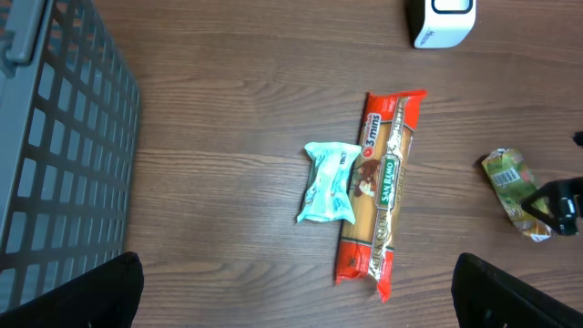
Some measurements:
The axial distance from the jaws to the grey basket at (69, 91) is 18.5 cm.
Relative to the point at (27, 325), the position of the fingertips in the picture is higher.
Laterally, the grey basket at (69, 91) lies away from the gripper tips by 19.5 cm to the left.
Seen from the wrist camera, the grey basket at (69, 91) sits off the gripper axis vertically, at 1.8 cm up.
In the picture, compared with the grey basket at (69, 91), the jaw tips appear lower.
